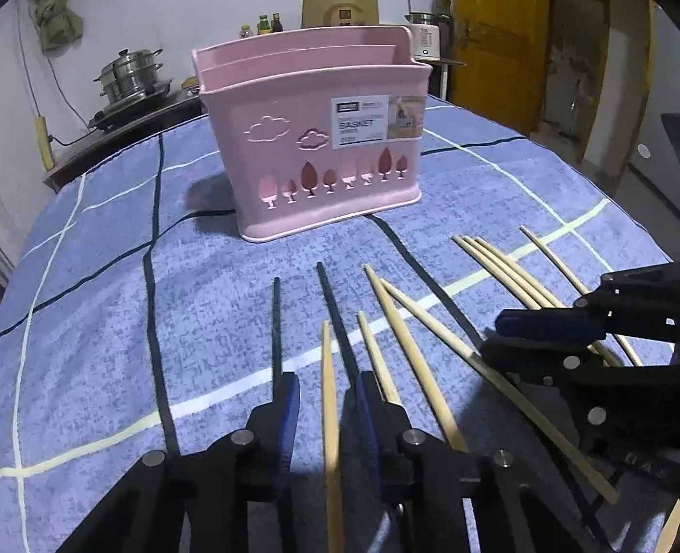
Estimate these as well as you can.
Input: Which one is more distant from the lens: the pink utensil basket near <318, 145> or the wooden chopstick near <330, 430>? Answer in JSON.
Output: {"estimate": "pink utensil basket"}
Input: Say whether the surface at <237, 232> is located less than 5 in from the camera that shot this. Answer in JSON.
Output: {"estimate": false}
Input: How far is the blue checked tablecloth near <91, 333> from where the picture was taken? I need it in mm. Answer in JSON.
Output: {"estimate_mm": 147}
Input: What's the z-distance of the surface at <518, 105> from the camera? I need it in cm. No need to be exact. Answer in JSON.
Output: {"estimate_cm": 140}
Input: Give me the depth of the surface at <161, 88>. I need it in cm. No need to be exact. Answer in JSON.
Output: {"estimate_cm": 77}
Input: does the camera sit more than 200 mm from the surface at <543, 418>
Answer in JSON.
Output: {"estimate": false}
